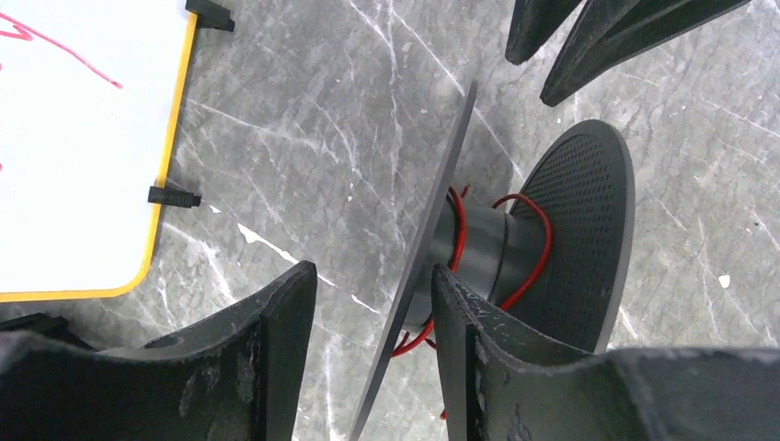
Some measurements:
Suppose the black perforated plastic spool at x=591, y=165 is slid to the left in the camera's view while the gripper stays still. Relative to the gripper, is the black perforated plastic spool at x=591, y=165 moving toward it or away from it? Return JSON. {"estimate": "toward it"}
If the black perforated plastic spool at x=591, y=165 slid a bit leftward in the camera's view, would the room between it and the gripper become smaller or larger? Return JSON. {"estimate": "smaller"}
